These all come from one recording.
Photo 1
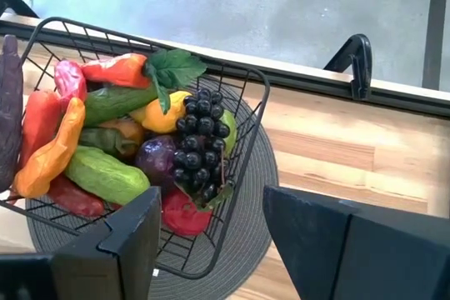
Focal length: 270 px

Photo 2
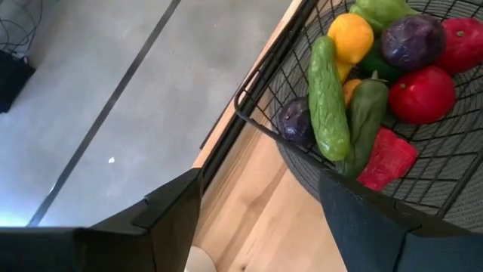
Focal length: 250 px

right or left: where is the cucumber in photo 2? right
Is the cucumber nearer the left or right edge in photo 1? left
